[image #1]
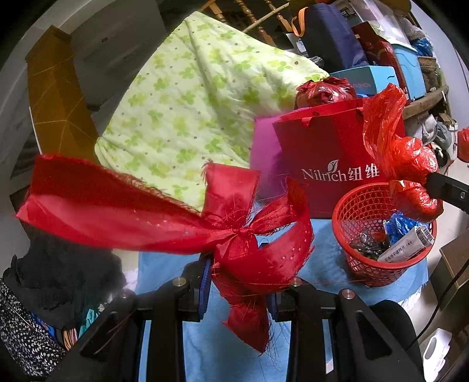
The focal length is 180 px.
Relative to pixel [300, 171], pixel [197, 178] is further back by 65.3 cm.
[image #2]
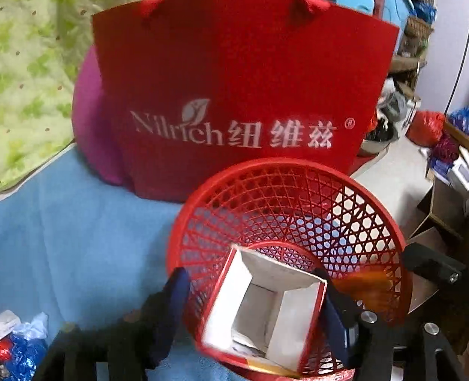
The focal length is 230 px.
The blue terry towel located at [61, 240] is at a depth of 33.5 cm.
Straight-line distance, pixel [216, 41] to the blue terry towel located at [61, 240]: 41.5 cm.
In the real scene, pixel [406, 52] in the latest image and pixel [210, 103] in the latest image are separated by 145.5 cm, point to point.
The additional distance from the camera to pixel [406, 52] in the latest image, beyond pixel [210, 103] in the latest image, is 67.8 cm.
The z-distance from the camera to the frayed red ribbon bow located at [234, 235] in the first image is 10.0 cm.
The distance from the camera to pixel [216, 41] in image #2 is 15.7 cm.
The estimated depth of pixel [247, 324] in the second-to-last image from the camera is 9.4 cm.
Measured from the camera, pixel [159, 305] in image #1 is 6.0 cm away.
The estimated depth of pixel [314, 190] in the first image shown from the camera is 46.7 cm.
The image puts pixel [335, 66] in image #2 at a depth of 17.3 cm.
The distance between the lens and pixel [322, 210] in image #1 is 49.4 cm.
